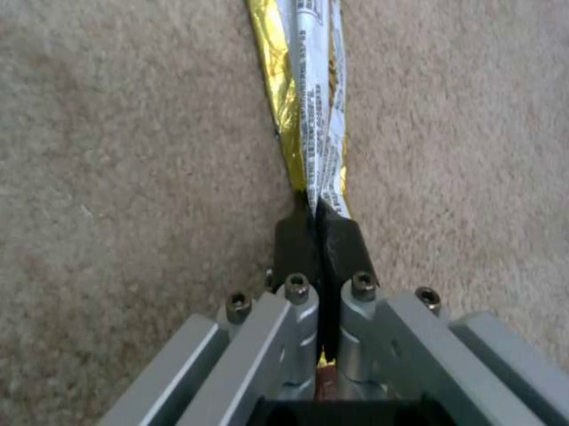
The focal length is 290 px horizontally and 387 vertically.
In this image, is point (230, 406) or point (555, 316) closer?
point (230, 406)

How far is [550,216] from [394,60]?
0.541 feet

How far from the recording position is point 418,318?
0.233ft

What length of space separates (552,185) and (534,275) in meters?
0.068

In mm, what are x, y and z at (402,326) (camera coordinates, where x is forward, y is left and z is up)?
(70, -29, -21)

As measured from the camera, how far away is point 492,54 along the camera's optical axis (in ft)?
0.687

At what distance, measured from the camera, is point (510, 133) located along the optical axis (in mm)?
208

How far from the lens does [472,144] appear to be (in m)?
0.185

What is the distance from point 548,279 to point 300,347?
0.716ft

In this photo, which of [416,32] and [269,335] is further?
[416,32]

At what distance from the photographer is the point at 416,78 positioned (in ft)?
0.549

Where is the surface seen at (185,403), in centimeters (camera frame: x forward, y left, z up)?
(6.5, 2.2, -3.2)

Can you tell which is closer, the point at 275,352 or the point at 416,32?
the point at 275,352

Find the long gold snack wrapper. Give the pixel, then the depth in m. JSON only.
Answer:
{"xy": [308, 107], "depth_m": 0.129}

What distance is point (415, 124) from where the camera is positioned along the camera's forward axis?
16.6 cm

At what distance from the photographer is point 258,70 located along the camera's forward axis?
144 mm

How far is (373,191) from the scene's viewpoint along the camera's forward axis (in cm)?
15.8

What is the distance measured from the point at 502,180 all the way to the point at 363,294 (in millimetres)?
169
